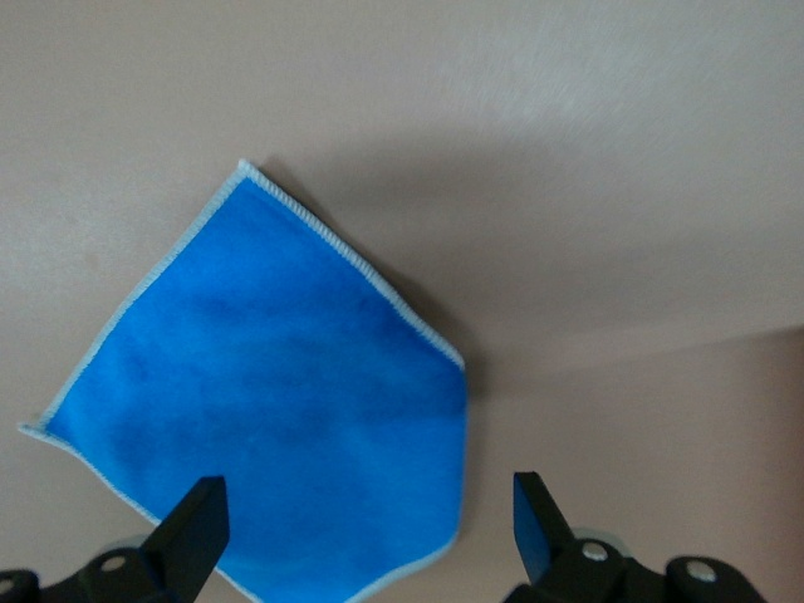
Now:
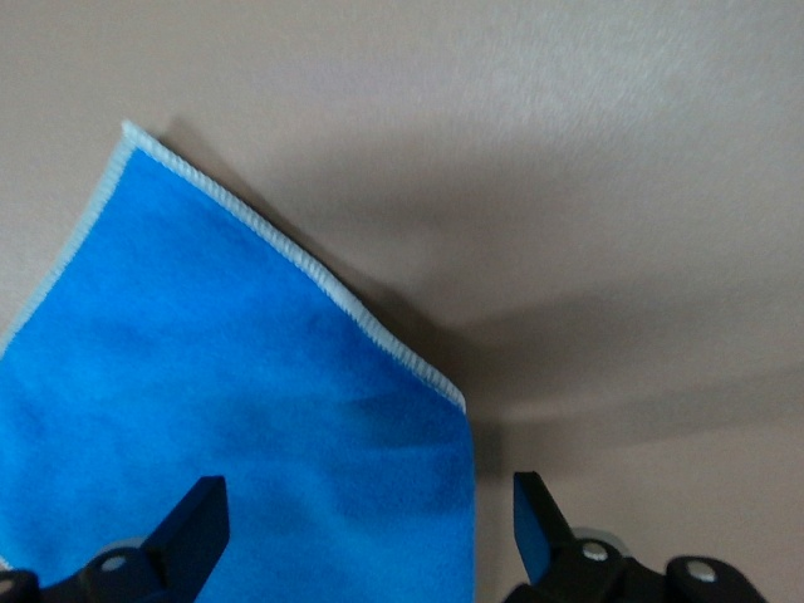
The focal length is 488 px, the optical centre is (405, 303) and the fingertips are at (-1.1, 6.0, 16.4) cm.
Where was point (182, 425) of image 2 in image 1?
[254, 375]
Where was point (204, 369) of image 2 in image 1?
[280, 334]
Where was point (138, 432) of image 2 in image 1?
[219, 379]
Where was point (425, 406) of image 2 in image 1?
[437, 364]
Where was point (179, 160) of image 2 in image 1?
[275, 187]
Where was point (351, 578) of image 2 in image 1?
[370, 492]
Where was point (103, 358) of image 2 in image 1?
[202, 323]
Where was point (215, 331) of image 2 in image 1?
[289, 306]
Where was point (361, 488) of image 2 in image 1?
[386, 422]
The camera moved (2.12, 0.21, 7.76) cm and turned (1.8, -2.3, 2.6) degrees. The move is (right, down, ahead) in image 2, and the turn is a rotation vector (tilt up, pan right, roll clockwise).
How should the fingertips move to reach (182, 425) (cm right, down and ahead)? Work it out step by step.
Match in image 1: (254, 375)
Lens distortion: small
Corrected for the turn = (254, 375) rotated by (-1.8, 2.3, -2.6) degrees = (278, 396)
Parallax in x = 278 - 182 = 96 px
Pixels from centre = 278 - 405 = -127 px
Depth = (focal length * move right - pixels from centre * move ahead) / parallax = (488 * 2.12 - (-127) * 7.76) / 96 = (1034.56 - (-985.52)) / 96 = 2020.08 / 96 = 21.0 cm
Right of the camera = (x - centre x) * depth / focal length = (182 - 405) * 21.0 / 488 = -9.6 cm
Down from the camera = (y - centre y) * depth / focal length = (425 - 303) * 21.0 / 488 = 5.2 cm
Offset = (right, down, depth) - fingertips = (-9.6, 5.2, 21.0) - (-1.1, 6.0, 16.4) = (-8.5, -0.8, 4.6) cm
Between the fingers? no
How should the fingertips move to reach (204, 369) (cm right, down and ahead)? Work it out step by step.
Match in image 1: (280, 334)
Lens distortion: small
Corrected for the turn = (280, 334) rotated by (-1.8, 2.3, -2.6) degrees = (302, 354)
Parallax in x = 302 - 204 = 98 px
Pixels from centre = 302 - 405 = -103 px
Depth = (focal length * move right - pixels from centre * move ahead) / parallax = (488 * 2.12 - (-103) * 7.76) / 98 = (1034.56 - (-799.28)) / 98 = 1833.84 / 98 = 18.7 cm
Right of the camera = (x - centre x) * depth / focal length = (204 - 405) * 18.7 / 488 = -7.7 cm
Down from the camera = (y - centre y) * depth / focal length = (369 - 303) * 18.7 / 488 = 2.5 cm
Offset = (right, down, depth) - fingertips = (-7.7, 2.5, 18.7) - (-1.1, 6.0, 16.4) = (-6.6, -3.5, 2.3) cm
Between the fingers? no
